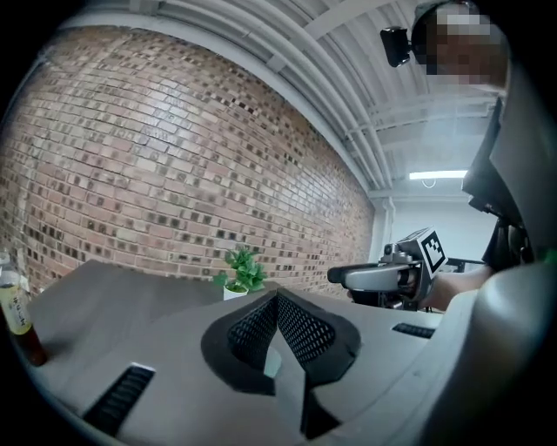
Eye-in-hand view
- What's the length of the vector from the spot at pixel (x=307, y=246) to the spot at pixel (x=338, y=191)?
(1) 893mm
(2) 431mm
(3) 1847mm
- (1)
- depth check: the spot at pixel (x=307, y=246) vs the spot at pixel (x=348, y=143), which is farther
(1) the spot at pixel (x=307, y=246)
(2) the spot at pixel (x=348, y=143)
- (2)
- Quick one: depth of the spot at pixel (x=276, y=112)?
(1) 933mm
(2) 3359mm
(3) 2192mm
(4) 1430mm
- (1)
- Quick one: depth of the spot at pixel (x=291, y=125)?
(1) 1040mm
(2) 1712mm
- (1)
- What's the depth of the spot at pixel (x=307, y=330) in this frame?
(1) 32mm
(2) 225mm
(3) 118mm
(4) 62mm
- (4)
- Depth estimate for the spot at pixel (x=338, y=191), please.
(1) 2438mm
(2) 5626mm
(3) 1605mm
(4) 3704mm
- (3)
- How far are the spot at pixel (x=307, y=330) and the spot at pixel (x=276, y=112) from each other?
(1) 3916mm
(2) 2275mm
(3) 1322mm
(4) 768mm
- (3)
